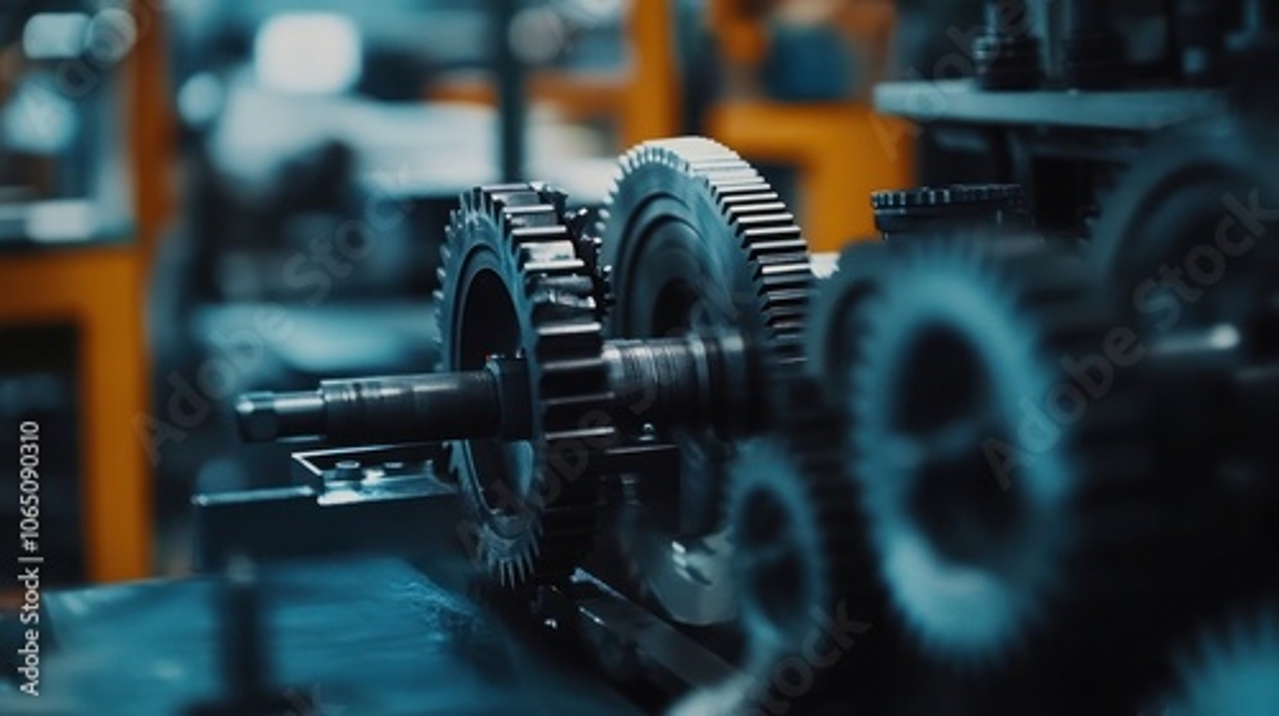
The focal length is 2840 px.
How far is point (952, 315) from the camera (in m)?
1.231
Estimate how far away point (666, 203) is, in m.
1.654
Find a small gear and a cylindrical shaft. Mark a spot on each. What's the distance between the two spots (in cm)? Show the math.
Small gear: at (975, 443), depth ≈ 123.7 cm
Cylindrical shaft: at (507, 397), depth ≈ 153.7 cm
Gap in the image plane ≈ 21.8 cm
Depth gap = 153.7 - 123.7 = 30.0 cm
Distance = √(gap in the image plane² + depth gap²) = √(21.8² + 30.0²) = 37.1 cm
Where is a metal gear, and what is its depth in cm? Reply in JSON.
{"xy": [702, 287], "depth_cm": 163.4}
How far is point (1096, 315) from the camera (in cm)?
119.1
